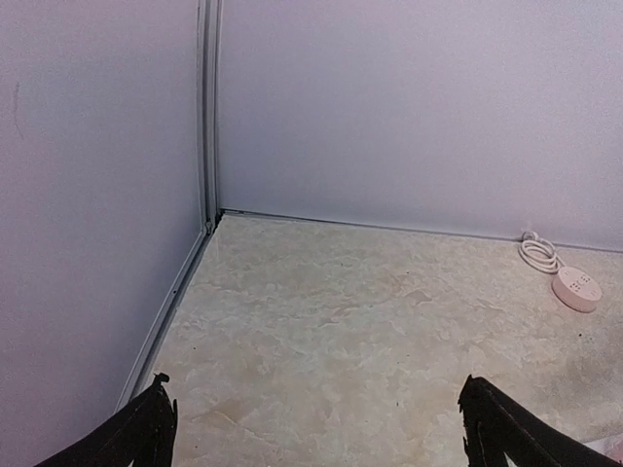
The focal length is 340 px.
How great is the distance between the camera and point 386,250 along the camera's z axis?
58.4 cm

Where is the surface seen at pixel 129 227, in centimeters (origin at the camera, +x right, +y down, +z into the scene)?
(-20.9, -0.8, 35.7)

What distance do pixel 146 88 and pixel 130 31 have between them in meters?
0.076

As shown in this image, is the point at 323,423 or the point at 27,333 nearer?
the point at 27,333

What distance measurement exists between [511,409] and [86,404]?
1.137 feet

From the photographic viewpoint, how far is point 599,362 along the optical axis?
1.198ft

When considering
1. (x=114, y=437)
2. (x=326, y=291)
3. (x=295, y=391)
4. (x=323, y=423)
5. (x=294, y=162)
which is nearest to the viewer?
(x=114, y=437)

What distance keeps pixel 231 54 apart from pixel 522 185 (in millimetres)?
621

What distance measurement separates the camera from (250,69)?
535 millimetres

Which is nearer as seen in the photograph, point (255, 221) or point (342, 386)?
point (342, 386)

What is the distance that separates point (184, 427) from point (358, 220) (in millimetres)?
500

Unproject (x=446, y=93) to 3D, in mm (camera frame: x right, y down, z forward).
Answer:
(237, -248, 545)

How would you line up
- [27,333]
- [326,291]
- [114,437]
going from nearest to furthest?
1. [114,437]
2. [27,333]
3. [326,291]

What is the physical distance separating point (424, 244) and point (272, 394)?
0.405 m

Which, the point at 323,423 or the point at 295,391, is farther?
the point at 295,391

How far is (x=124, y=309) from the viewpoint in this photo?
34.6 centimetres

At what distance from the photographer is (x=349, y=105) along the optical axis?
22.22 inches

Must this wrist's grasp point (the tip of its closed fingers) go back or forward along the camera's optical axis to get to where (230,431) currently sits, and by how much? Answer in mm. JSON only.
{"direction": "forward", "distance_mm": 192}

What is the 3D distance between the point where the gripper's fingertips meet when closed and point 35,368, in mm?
242

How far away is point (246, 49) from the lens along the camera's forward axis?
20.34 inches

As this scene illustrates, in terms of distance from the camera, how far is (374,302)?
0.468m

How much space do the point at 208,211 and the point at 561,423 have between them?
667mm

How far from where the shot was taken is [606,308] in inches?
18.57

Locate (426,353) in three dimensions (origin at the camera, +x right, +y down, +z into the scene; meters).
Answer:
(0.141, 0.148, 0.391)

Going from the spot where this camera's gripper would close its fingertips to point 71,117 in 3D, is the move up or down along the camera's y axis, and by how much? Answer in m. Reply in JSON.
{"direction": "up", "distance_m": 0.148}

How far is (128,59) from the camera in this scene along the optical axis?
0.974 ft

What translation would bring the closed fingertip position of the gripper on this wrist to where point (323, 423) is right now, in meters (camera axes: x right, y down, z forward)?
(0.010, 0.136, 0.210)
